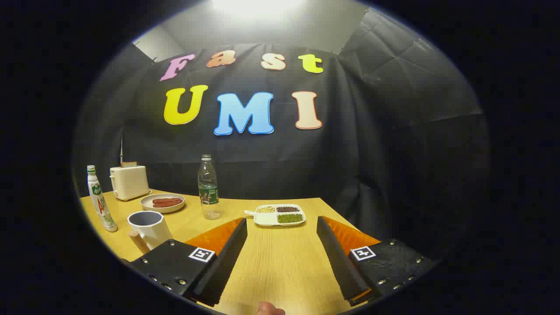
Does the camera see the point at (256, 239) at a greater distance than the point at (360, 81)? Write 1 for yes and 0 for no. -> 0
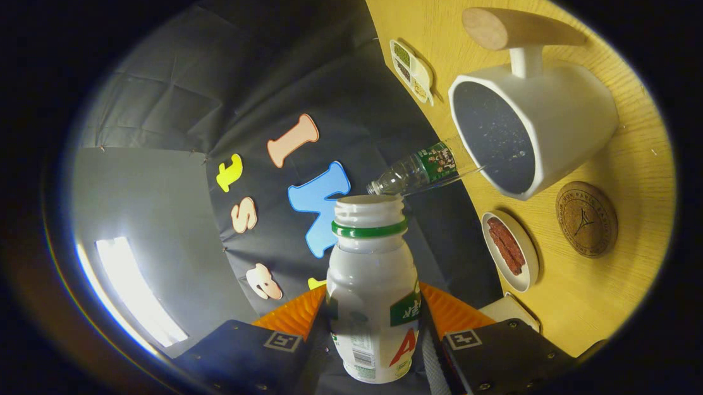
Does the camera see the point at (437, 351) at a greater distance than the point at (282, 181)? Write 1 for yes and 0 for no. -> 0
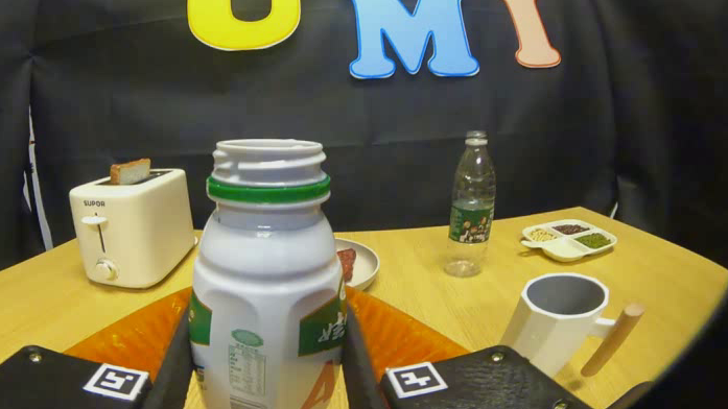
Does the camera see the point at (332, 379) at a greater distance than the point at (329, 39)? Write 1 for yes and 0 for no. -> 0
